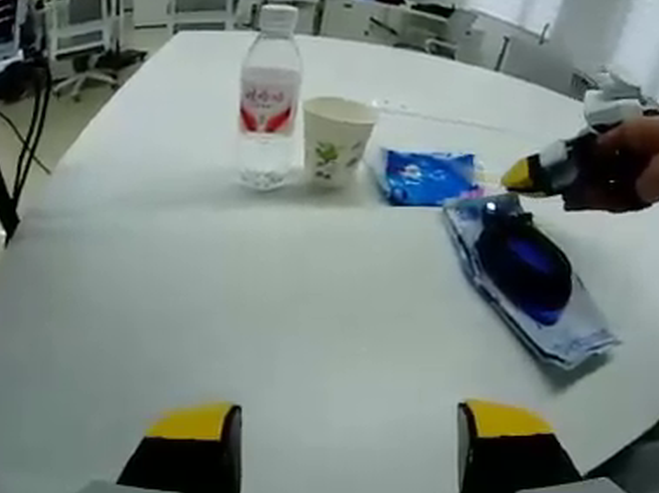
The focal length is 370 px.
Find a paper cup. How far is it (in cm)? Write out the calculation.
Pixel: (338, 141)
Edges: (303, 142), (367, 142)
Size in pixels = 367 - 303 = 64 px
Actual size: about 6.3 cm
Depth = focal length * actual size / size in pixels = 370 * 6.3 / 64 = 36.4 cm
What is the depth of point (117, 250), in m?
0.27
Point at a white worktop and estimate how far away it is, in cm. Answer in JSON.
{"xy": [214, 353], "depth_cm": 22.3}
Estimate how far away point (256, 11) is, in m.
2.48
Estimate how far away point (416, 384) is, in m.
0.23
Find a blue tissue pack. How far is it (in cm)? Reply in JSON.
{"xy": [426, 174], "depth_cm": 41.8}
